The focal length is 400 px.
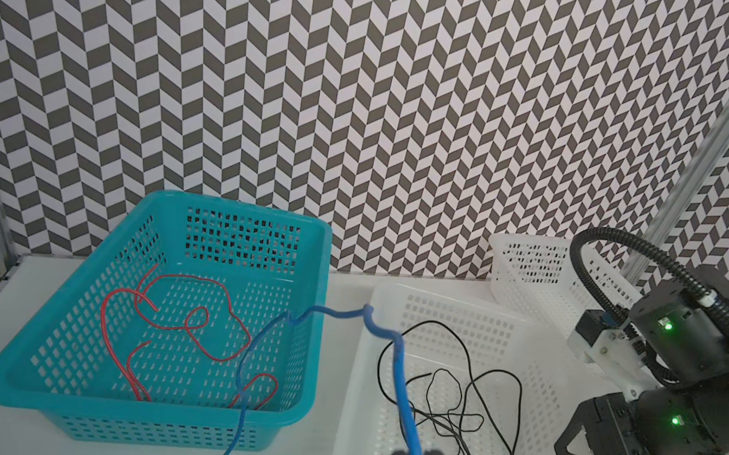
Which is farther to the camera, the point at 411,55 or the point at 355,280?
the point at 355,280

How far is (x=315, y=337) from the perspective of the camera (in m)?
0.462

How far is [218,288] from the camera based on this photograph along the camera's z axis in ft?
2.109

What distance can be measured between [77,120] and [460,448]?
25.36 inches

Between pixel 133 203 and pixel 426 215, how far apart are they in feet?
1.569

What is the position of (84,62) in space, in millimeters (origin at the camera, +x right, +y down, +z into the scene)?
(-344, -190, 548)

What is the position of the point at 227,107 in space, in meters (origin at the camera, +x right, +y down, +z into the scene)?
(-0.188, -0.157, 0.600)

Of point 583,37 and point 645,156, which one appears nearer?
point 583,37

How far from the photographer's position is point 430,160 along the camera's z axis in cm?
68.9

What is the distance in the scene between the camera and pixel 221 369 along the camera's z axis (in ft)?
1.737

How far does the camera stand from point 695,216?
0.803 metres

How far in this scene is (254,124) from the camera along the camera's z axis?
619 mm

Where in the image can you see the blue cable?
(402,398)

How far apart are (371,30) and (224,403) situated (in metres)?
0.496

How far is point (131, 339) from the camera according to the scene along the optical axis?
52.9 centimetres

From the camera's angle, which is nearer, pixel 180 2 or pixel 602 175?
pixel 180 2

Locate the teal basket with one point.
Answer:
(100,398)

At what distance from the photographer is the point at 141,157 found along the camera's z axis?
0.623 meters

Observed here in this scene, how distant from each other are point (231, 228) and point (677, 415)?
600mm
